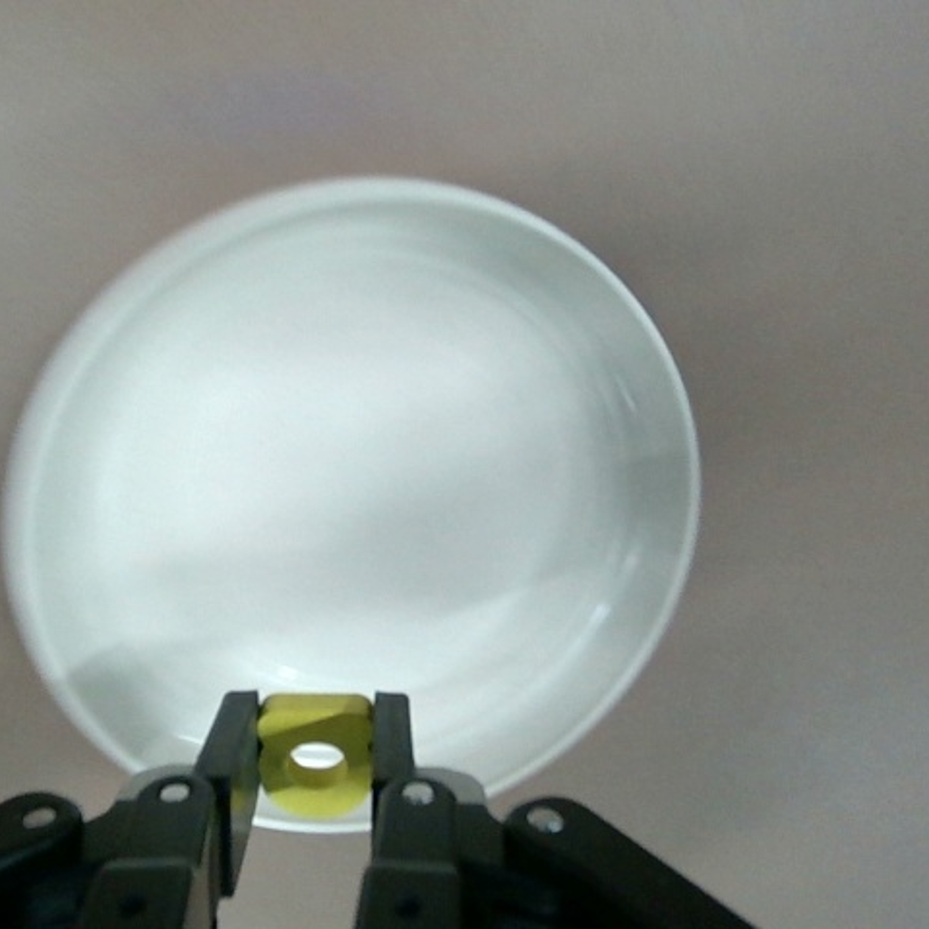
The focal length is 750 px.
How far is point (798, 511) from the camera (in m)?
0.268
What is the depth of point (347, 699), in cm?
15.1
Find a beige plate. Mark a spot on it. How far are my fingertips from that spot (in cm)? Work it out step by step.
Where the fingertips would meet: at (319, 740), depth: about 16.4 cm
Beige plate: at (134, 370), depth: about 19.6 cm
Ahead = object depth - fingertip depth = 19.6 - 16.4 = 3.2 cm
Right of the fingertips: about -5.1 cm
Down from the fingertips: about -8.5 cm
Straight-line distance = sqrt(ahead^2 + right^2 + down^2) = sqrt(3.2^2 + (-5.1)^2 + (-8.5)^2) = 10.4 cm
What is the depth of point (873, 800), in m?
0.322
